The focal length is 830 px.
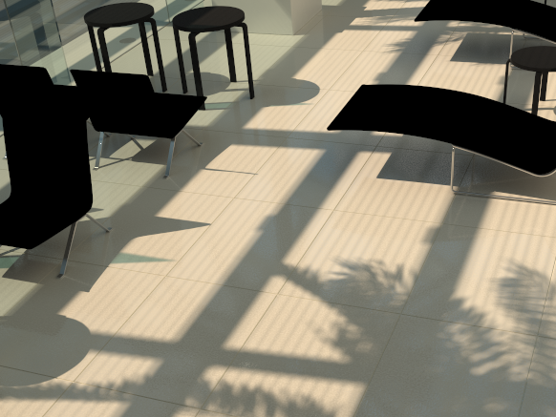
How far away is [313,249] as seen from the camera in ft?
19.1

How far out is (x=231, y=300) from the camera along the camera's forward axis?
535 cm

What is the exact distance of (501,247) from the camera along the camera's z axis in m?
5.63

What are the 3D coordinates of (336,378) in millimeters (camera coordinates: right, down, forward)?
(329, 952, 4590)

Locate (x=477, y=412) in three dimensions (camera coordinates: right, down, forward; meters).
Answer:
(1.05, 1.07, 4.26)

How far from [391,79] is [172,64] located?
2.47m

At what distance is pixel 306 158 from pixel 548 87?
8.52 ft

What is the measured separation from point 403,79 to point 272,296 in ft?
12.6

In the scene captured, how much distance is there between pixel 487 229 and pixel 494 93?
8.23ft

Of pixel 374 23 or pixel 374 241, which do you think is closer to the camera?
pixel 374 241

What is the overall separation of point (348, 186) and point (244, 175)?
2.93ft

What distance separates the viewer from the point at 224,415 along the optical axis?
173 inches

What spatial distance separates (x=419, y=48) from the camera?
9219 mm

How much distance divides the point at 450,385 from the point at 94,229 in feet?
10.1

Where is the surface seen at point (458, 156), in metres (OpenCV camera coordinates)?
(1.48, -0.42, 6.89)

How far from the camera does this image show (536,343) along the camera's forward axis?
4728 millimetres

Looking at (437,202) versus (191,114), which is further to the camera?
(191,114)

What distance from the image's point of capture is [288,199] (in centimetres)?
647

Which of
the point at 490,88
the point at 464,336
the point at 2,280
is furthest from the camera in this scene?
the point at 490,88

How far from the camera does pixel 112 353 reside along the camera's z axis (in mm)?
4963

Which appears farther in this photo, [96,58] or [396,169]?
[96,58]

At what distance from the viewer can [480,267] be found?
5443 millimetres

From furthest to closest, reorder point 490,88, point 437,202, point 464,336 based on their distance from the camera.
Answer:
point 490,88
point 437,202
point 464,336
